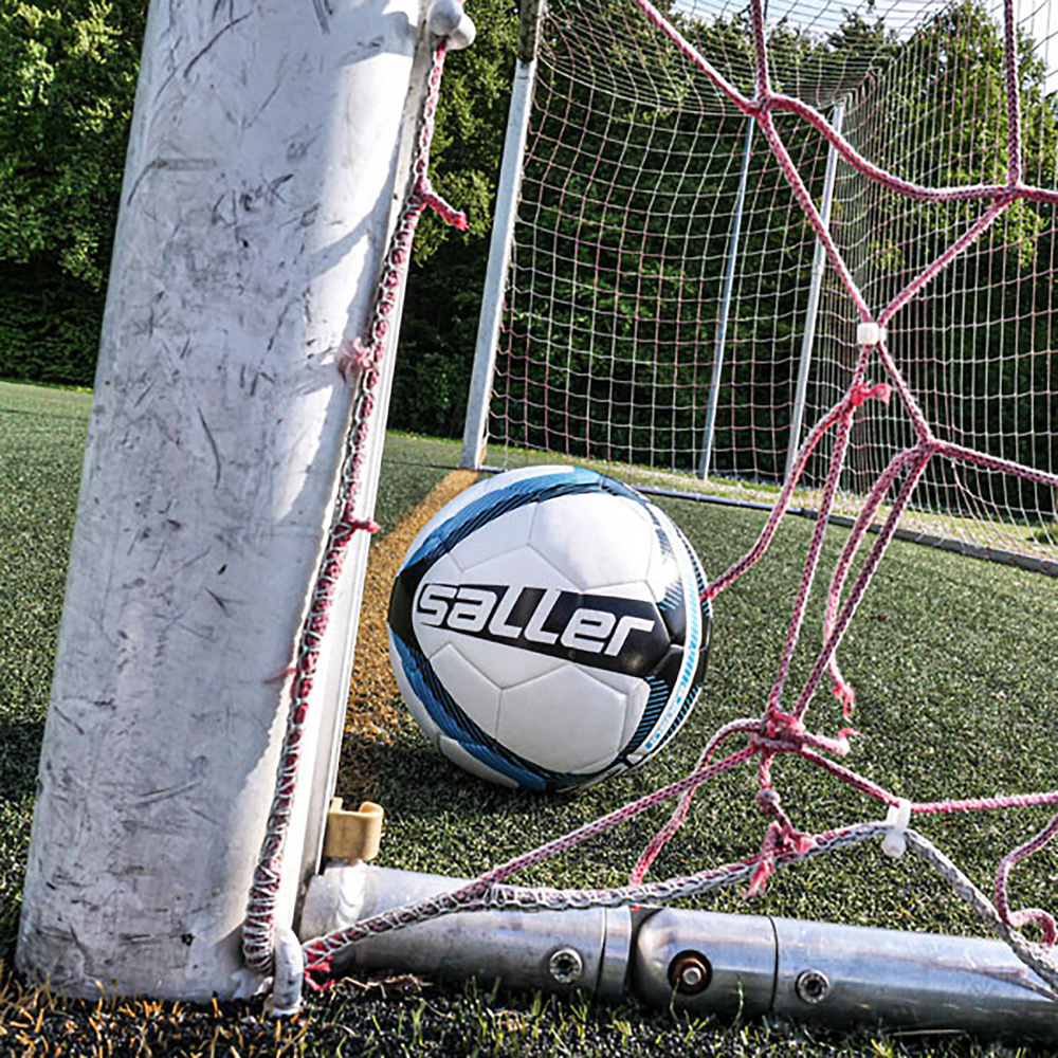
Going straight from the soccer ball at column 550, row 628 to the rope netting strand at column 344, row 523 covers 27 centimetres.
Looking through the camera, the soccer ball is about 103 centimetres away.
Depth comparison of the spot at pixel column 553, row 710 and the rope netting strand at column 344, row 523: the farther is the spot at pixel column 553, row 710.
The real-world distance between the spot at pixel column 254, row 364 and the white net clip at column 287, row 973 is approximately 31 centimetres.
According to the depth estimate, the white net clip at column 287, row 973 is 80 centimetres from the camera.
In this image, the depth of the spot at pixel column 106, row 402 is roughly 78 centimetres.
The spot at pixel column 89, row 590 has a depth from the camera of 78 centimetres.
